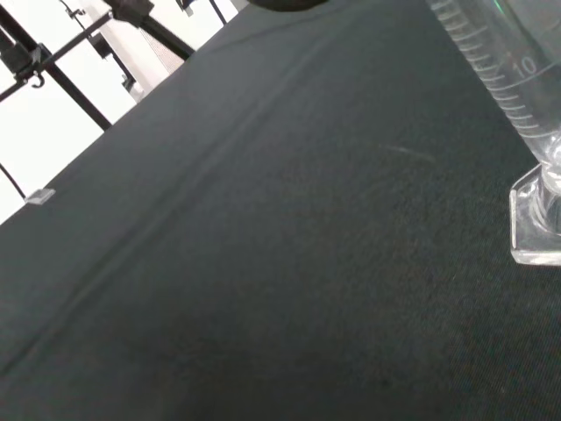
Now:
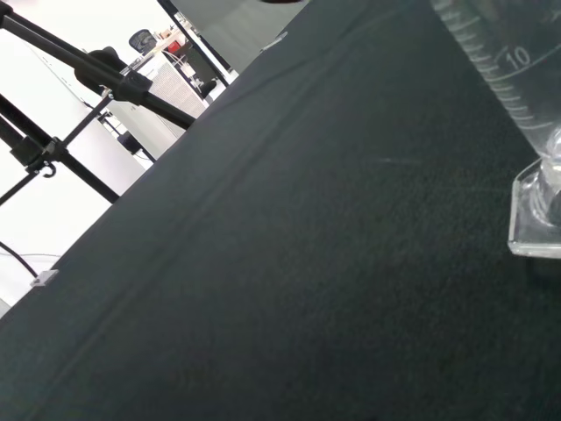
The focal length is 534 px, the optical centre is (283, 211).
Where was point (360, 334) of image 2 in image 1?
[375, 310]
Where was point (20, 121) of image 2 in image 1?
[9, 25]
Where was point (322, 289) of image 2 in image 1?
[339, 264]
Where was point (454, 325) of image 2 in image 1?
[457, 317]
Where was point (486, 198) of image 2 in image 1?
[491, 209]
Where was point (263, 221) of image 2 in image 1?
[278, 185]
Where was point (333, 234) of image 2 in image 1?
[349, 213]
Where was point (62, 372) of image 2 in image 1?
[77, 296]
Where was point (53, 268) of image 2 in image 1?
[48, 187]
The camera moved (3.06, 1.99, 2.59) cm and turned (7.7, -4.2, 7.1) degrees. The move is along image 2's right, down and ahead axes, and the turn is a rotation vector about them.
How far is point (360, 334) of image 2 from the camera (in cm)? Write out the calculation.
Match in image 1: (375, 310)
Lens distortion: small
Without the rotation = (375, 310) rotated by (-7.7, 4.2, -7.1) degrees = (437, 373)
Shift in x = 437 - 360 = 77 px
Pixels from centre = 437 - 283 = 154 px
Depth = (focal length * move right - pixels from centre * move ahead) / shift = (534 * 3.06 - 154 * 2.59) / 77 = (1634.04 - 398.86) / 77 = 1235.18 / 77 = 16.0 cm
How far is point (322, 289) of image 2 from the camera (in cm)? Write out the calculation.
Match in image 1: (339, 264)
Lens distortion: small
Without the rotation = (339, 264) rotated by (-7.7, 4.2, -7.1) degrees = (391, 329)
Shift in x = 391 - 322 = 69 px
Pixels from centre = 391 - 283 = 108 px
Depth = (focal length * move right - pixels from centre * move ahead) / shift = (534 * 3.06 - 108 * 2.59) / 69 = (1634.04 - 279.72) / 69 = 1354.32 / 69 = 19.6 cm
